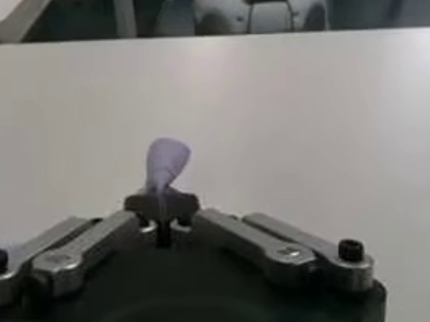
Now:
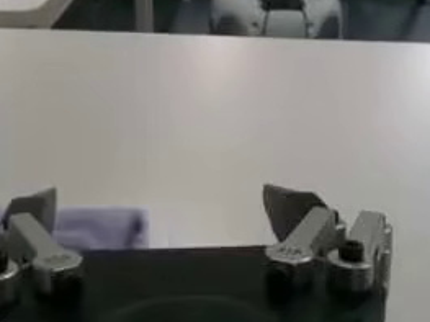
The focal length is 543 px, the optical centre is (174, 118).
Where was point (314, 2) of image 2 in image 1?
out of view
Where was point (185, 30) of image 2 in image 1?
[167, 31]
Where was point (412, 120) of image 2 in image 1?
[405, 114]
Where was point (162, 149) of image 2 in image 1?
[133, 169]
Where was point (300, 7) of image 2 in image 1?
out of view
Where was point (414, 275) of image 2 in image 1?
[420, 297]
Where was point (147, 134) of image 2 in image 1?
[117, 153]
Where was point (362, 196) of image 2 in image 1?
[355, 207]
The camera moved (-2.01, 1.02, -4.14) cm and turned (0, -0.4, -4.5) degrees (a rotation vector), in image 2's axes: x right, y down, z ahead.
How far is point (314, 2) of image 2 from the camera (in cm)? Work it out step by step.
Match in image 1: out of view, so can't triangulate
Depth by eye ~ 225.8 cm
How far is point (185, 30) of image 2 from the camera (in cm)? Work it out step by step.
Match in image 1: (167, 31)
Lens distortion: small
Corrected for the turn = (167, 31) rotated by (0, 0.4, 4.5) degrees = (178, 31)
Disparity in x = 178 - 185 = -7 px, too small to triangulate
Depth by eye ~ 275.6 cm
